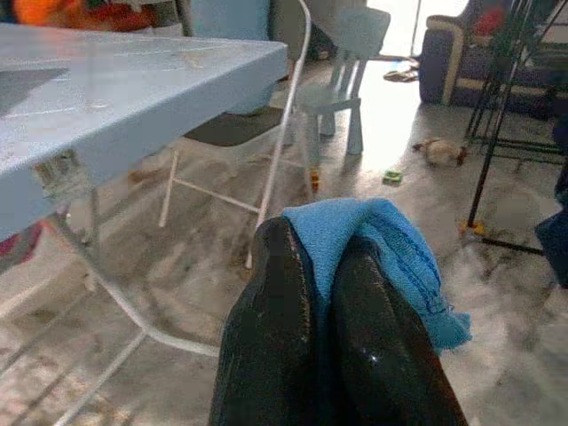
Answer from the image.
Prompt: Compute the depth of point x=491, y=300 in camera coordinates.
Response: Approx. 1058 mm.

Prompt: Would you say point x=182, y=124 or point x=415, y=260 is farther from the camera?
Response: Point x=182, y=124.

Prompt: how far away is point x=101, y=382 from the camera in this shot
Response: Approx. 815 mm.

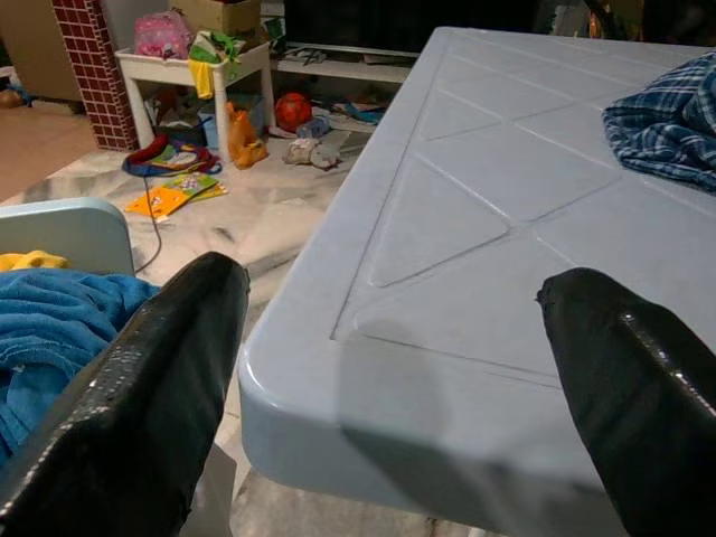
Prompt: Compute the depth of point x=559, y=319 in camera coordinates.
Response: Approx. 94 mm.

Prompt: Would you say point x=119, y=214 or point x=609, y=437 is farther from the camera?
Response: Point x=119, y=214.

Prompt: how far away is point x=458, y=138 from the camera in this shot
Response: Approx. 341 mm.

